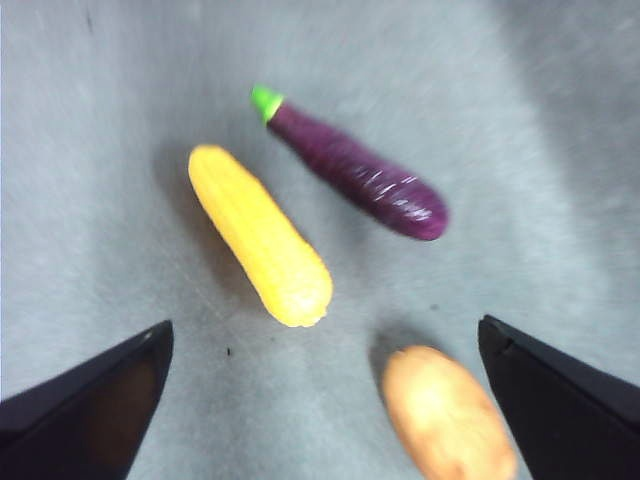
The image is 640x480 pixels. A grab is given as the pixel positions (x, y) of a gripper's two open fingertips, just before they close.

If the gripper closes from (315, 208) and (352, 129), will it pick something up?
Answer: Yes

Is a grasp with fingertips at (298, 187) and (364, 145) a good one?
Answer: Yes

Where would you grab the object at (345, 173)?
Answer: [[329, 221], [358, 131]]

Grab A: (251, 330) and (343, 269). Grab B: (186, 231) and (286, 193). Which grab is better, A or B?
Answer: B

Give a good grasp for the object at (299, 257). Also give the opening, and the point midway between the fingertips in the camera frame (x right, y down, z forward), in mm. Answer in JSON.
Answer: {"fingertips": [[214, 260], [294, 216]], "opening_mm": 62, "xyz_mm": [-49, -2, 305]}

